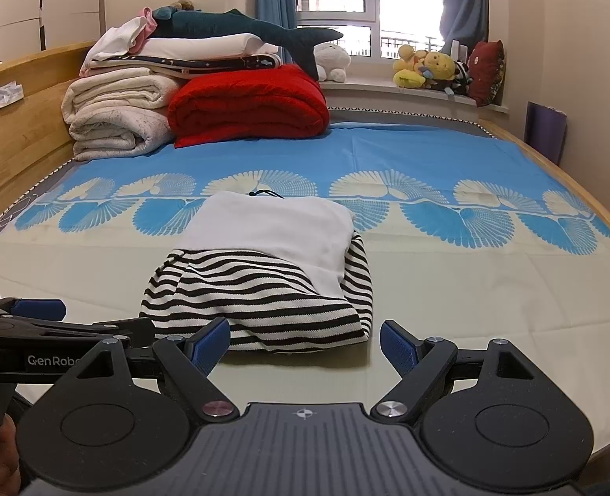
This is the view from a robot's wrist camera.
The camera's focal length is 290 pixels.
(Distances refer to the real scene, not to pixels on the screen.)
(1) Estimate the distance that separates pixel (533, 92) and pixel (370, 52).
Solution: approximately 1341 millimetres
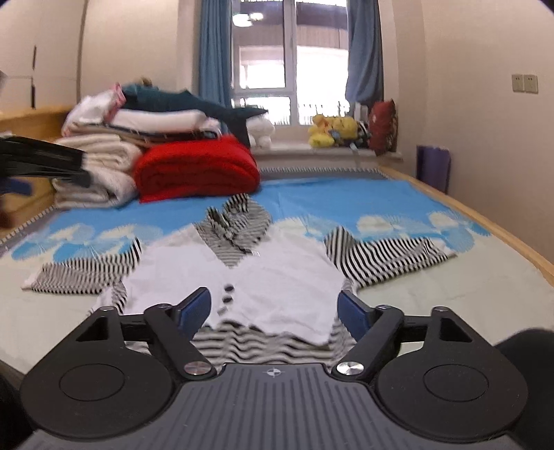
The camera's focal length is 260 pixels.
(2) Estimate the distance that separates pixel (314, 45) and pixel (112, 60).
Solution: approximately 1861 millimetres
